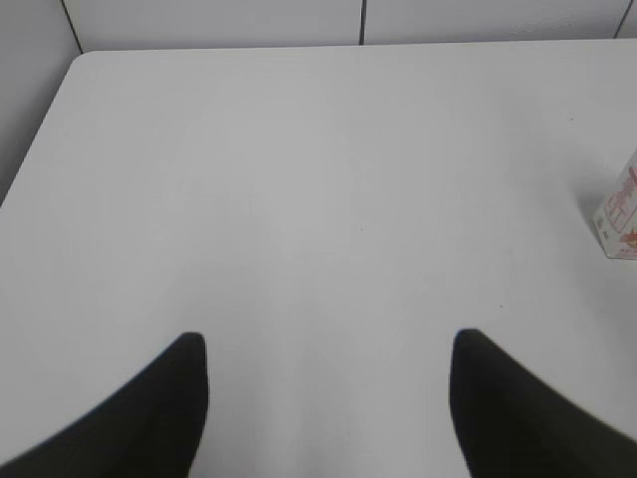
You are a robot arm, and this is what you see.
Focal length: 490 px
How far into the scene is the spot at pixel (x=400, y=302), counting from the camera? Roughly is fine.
41 cm
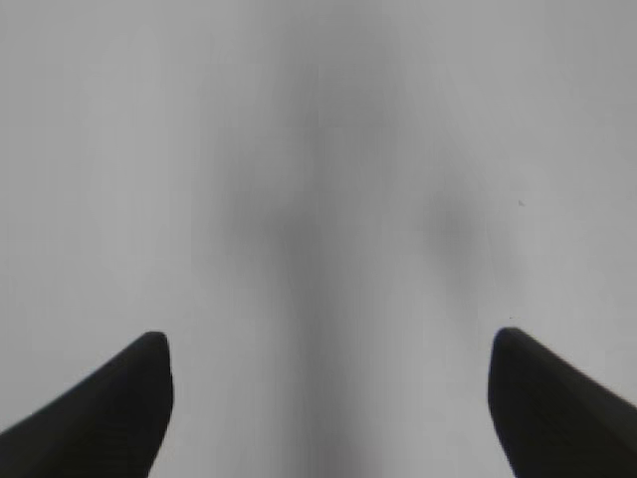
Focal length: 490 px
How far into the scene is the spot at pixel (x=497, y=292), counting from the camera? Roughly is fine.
25 cm
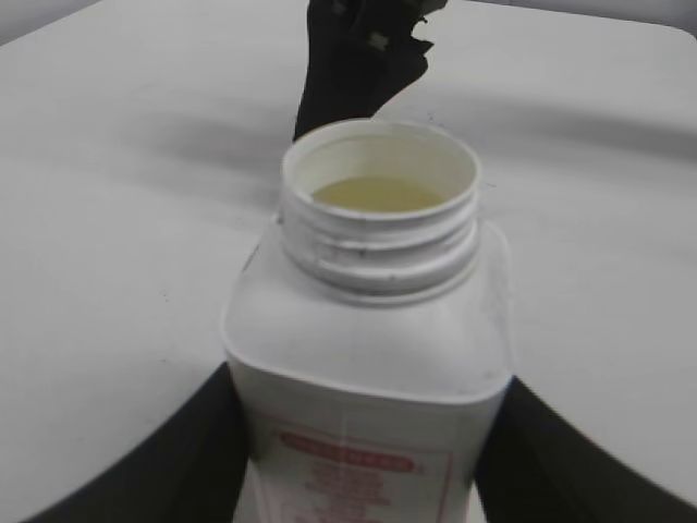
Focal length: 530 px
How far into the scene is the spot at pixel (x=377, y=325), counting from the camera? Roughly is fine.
9 cm
